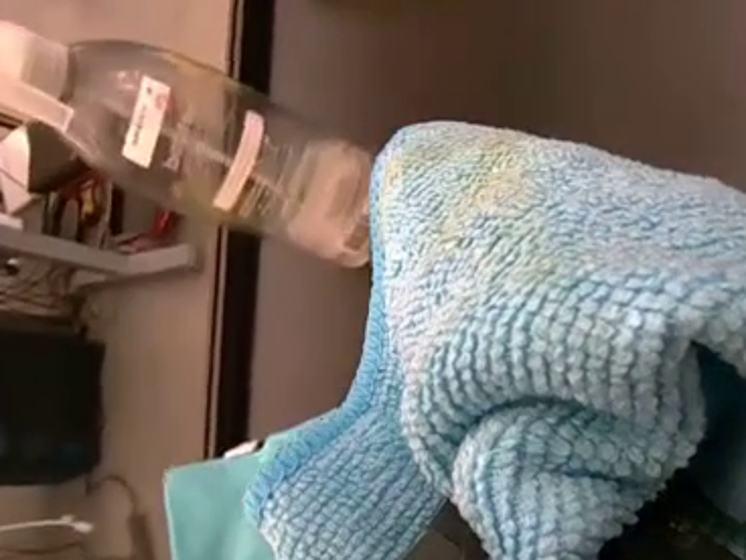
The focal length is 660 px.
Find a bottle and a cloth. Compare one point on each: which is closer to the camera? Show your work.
Bottle: pixel (189, 138), depth ≈ 32.1 cm
Cloth: pixel (621, 307), depth ≈ 7.0 cm
Comparison: 7.0 < 32.1
Closer: cloth
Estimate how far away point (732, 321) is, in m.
0.069
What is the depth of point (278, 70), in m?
0.527
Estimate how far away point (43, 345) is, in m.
2.239
